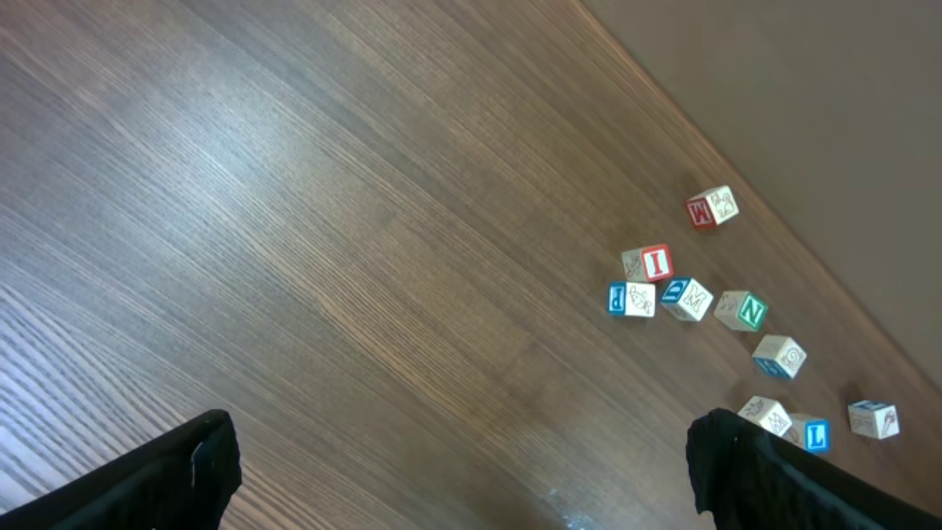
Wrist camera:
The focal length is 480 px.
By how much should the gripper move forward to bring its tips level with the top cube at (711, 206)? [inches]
The axial distance from the jaws to the top cube at (711, 206) is 14.5 in.
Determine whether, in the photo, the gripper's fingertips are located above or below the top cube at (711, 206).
In the photo, the gripper's fingertips are below the top cube at (711, 206).
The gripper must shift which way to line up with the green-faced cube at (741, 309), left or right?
Relative to the gripper, the green-faced cube at (741, 309) is on the right.
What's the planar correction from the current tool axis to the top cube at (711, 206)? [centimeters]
The alignment correction needed for the top cube at (711, 206) in the gripper's frame is 23.0 cm to the right and 7.8 cm down.
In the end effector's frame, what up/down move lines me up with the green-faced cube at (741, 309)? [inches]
For the arm to point straight at the green-faced cube at (741, 309), its up/down shift in the tool frame is 6.6 in down.
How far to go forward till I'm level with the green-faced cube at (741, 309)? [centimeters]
The remaining forward travel before the fingers are even with the green-faced cube at (741, 309) is 32.5 cm.
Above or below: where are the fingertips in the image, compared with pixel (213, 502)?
In the image, the fingertips are above pixel (213, 502).
